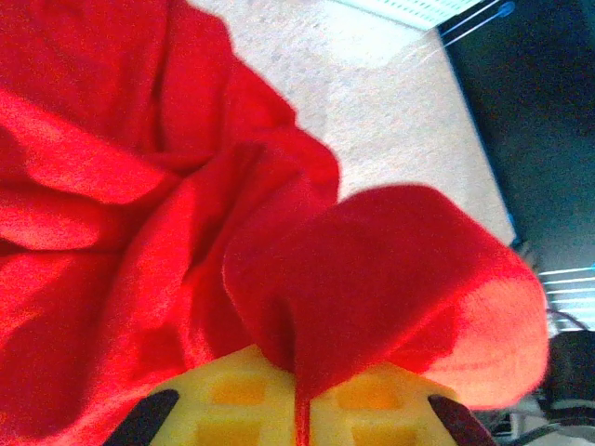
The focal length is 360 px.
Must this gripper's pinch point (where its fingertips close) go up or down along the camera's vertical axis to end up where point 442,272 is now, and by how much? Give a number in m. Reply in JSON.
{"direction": "up", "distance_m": 0.025}

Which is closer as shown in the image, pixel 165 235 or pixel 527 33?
pixel 165 235

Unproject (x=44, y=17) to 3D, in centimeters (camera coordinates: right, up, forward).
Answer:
(-13.0, 10.5, 18.4)

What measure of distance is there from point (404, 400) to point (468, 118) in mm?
610

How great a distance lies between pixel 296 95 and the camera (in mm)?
322

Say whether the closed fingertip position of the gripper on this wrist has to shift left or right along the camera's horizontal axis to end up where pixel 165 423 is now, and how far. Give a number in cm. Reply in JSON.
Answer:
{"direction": "left", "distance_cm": 2.2}

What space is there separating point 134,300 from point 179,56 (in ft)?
0.496

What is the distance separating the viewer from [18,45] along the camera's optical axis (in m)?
0.141

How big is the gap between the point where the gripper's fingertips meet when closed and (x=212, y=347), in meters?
0.082

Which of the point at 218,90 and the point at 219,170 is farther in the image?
the point at 218,90

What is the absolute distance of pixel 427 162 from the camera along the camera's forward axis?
0.454m

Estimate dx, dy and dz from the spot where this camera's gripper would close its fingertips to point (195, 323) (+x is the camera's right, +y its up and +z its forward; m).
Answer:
(-0.047, -0.012, 0.070)

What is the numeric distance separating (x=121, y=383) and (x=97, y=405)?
1.1 centimetres

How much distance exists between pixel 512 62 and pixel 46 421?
674 millimetres

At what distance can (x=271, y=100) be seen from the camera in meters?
0.269

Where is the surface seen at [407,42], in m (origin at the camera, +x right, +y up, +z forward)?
(0.152, 0.249, 0.496)

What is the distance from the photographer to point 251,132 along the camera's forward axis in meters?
0.250

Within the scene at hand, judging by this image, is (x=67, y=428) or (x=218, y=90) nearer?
(x=67, y=428)

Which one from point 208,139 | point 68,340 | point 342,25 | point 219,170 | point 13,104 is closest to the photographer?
point 13,104

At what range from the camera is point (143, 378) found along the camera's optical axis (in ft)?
0.499

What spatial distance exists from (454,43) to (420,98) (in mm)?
196

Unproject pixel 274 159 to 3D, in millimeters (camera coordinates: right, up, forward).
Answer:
(-11, 32, 182)

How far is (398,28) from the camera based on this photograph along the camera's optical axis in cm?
48.6

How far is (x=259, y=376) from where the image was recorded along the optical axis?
0.228ft

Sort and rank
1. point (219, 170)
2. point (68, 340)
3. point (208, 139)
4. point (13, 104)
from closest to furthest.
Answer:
point (13, 104)
point (68, 340)
point (219, 170)
point (208, 139)

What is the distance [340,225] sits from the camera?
0.089 meters

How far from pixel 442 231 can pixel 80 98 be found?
0.514 feet
